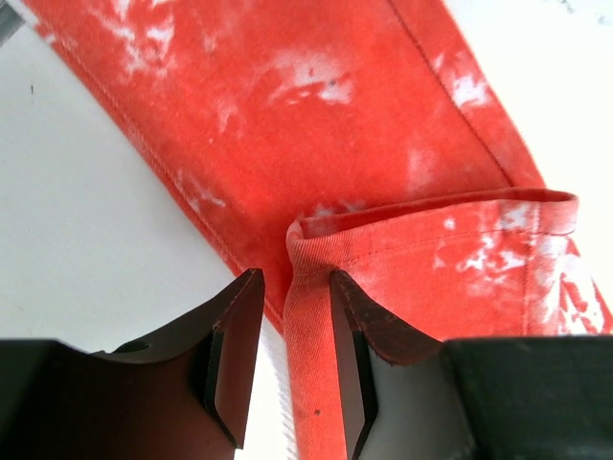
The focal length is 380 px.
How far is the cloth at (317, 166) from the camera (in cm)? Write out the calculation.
Physical size ~ 15.0 cm
Edges: (205, 235), (478, 67)
Size in the image = sqrt((478 - 205)**2 + (235 - 67)**2) = 321 px
Depth = focal length * physical size / size in the image = 380 * 15.0 / 321 = 17.8 cm
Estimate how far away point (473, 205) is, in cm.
16.0
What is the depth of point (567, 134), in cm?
19.3
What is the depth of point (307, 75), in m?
0.159
